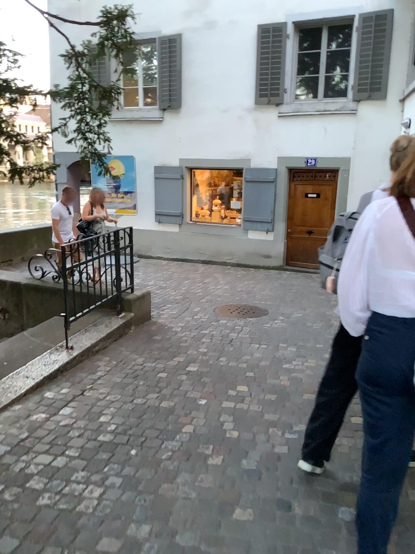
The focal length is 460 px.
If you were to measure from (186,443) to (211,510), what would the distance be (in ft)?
2.04

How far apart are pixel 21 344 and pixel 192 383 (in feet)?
5.71

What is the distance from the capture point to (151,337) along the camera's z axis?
4.84 metres

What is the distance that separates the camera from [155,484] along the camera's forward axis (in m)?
2.35

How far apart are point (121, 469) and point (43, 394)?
1207 millimetres

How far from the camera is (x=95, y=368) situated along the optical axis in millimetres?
3965

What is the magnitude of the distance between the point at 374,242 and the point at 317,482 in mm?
1481

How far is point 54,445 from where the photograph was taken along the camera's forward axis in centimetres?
272

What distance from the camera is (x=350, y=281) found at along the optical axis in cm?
156

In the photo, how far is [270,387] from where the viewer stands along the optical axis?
3.55 meters

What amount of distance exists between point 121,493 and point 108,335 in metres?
2.51

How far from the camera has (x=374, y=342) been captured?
1517 mm

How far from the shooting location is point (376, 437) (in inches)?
62.4

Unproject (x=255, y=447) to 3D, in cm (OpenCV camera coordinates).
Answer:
(28, 103, 269)

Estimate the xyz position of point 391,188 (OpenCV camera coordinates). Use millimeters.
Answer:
(598, -267, 1492)

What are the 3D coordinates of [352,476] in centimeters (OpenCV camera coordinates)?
(77, 109, 244)

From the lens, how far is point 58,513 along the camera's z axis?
2.13m
